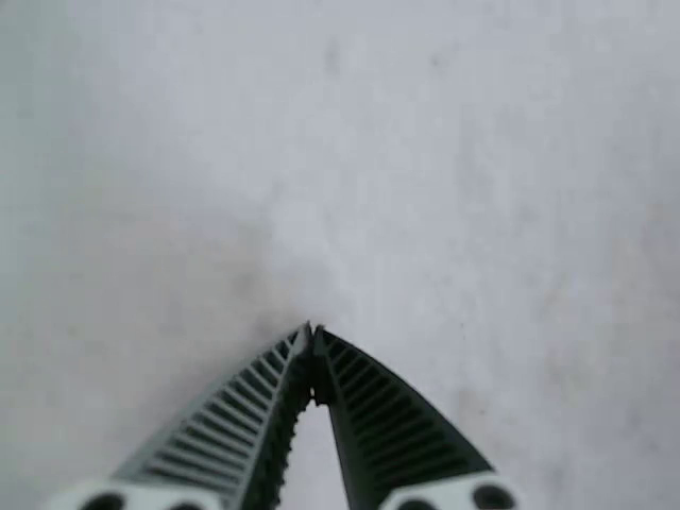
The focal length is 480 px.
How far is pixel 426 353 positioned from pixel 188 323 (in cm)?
6.8

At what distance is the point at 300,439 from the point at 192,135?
0.09 meters

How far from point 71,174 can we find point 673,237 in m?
0.17

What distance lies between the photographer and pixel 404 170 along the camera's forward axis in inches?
5.33

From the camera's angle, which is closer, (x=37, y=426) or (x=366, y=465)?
(x=366, y=465)

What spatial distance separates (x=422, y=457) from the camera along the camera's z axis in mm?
85

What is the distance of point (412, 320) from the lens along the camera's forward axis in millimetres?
136

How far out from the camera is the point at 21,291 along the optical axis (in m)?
0.14

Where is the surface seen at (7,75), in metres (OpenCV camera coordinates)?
(-0.094, -0.051, 0.135)

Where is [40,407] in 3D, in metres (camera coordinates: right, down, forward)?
(-0.085, 0.043, 0.137)

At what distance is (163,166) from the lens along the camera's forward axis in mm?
135

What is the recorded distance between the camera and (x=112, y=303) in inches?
5.36

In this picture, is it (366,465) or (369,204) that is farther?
(369,204)

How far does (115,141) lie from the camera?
5.33 inches

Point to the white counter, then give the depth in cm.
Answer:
(445,158), 13.5 cm

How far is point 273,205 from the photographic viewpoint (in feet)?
0.44

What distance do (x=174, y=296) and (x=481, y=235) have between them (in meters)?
0.09
